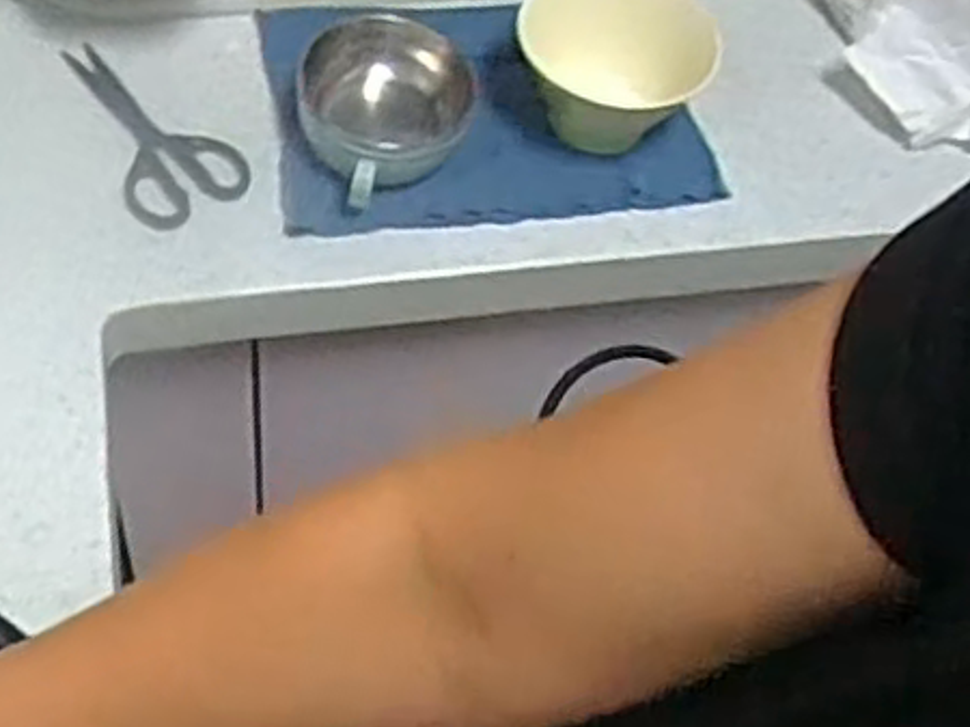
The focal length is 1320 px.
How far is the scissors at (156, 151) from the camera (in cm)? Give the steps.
Edges: (61, 55), (248, 188)
True size across the line of sight: about 15.1 cm
Size in the image = sqrt((248 - 61)^2 + (188 - 55)^2) = 229 px
Depth = focal length * true size / size in the image = 1320 * 15.1 / 229 = 87.0 cm
